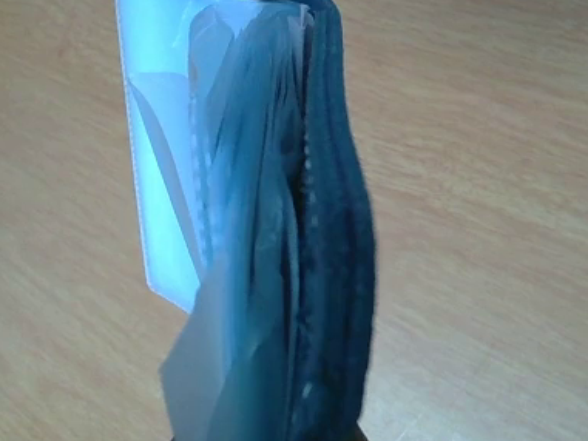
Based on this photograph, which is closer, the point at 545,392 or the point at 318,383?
the point at 318,383

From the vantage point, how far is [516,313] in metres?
0.259

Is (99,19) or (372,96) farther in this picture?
(99,19)

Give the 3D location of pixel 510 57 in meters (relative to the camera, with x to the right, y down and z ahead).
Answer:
(0.088, -0.066, 0.249)

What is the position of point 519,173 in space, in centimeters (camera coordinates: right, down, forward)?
(9.2, -1.9, 25.2)

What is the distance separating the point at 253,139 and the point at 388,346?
0.240 meters

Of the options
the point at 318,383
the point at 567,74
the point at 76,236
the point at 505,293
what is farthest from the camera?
the point at 76,236

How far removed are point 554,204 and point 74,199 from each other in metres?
0.282

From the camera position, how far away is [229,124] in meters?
0.066

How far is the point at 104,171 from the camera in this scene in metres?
0.369

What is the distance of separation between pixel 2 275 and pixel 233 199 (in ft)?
1.396

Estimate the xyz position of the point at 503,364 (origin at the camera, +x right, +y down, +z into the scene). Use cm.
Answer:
(8.9, 6.2, 26.4)

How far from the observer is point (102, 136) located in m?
0.367

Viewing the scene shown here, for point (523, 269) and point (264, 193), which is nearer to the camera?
point (264, 193)

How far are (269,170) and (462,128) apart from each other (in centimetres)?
21.5

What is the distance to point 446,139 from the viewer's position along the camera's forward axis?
10.45 inches

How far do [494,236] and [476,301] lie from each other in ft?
0.097

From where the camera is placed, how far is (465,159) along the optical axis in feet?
0.862

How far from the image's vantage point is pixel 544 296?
0.253 metres

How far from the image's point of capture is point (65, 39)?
374 mm

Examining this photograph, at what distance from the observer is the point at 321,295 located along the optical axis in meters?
0.059

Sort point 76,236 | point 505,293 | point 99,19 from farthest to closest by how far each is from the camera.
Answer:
point 76,236, point 99,19, point 505,293
